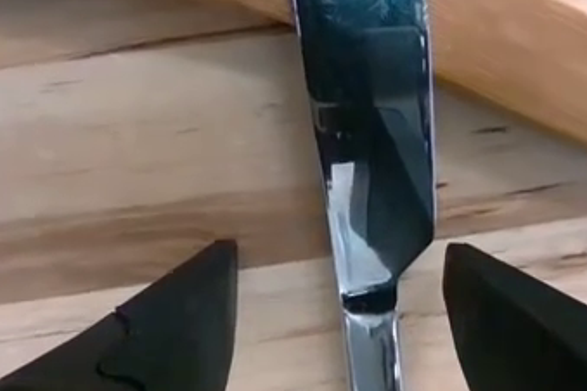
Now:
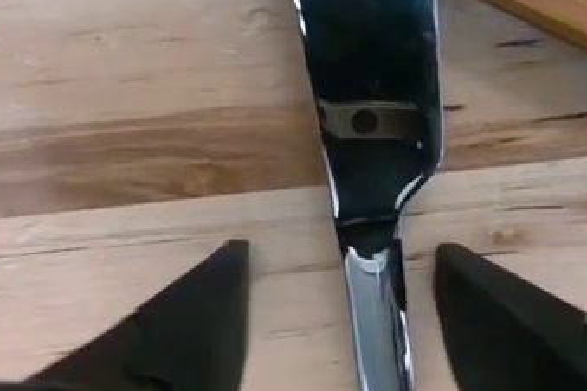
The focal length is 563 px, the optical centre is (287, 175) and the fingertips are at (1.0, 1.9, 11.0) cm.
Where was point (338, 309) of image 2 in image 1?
[335, 367]
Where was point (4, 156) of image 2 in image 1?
[11, 244]
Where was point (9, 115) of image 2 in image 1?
[20, 205]
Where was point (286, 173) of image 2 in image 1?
[291, 249]
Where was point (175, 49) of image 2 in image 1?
[189, 140]
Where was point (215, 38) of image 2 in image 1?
[227, 131]
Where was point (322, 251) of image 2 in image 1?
[323, 316]
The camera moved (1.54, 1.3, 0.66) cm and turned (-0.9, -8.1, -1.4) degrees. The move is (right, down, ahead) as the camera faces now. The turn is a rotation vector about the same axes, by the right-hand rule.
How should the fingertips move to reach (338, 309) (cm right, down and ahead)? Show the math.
In image 1: (335, 367)
Lens distortion: small
Corrected for the turn = (335, 367) rotated by (0.9, 8.1, 1.4) degrees = (411, 363)
Parallax in x = 411 - 338 = 73 px
Pixels from centre = 411 - 287 = 124 px
Depth = (focal length * move right - pixels from centre * move ahead) / parallax = (563 * 1.54 - 124 * 0.66) / 73 = (867.02 - 81.84) / 73 = 785.18 / 73 = 10.8 cm
Right of the camera = (x - centre x) * depth / focal length = (338 - 287) * 10.8 / 563 = 1.0 cm
Down from the camera = (y - centre y) * depth / focal length = (309 - 175) * 10.8 / 563 = 2.6 cm
Offset = (right, down, depth) - fingertips = (1.0, 2.6, 10.8) - (1.0, 1.9, 11.0) = (0.0, 0.7, -0.2) cm
Between the fingers? yes
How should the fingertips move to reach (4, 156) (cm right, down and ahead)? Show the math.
In image 1: (11, 244)
Lens distortion: small
Corrected for the turn = (11, 244) rotated by (0.9, 8.1, 1.4) degrees = (103, 226)
Parallax in x = 103 - 4 = 99 px
Pixels from centre = 103 - 287 = -184 px
Depth = (focal length * move right - pixels from centre * move ahead) / parallax = (563 * 1.54 - (-184) * 0.66) / 99 = (867.02 - (-121.44)) / 99 = 988.46 / 99 = 10.0 cm
Right of the camera = (x - centre x) * depth / focal length = (4 - 287) * 10.0 / 563 = -5.0 cm
Down from the camera = (y - centre y) * depth / focal length = (156 - 175) * 10.0 / 563 = -0.3 cm
Offset = (right, down, depth) - fingertips = (-5.0, -0.3, 10.0) - (1.0, 1.9, 11.0) = (-6.0, -2.2, -1.0) cm
Between the fingers? no
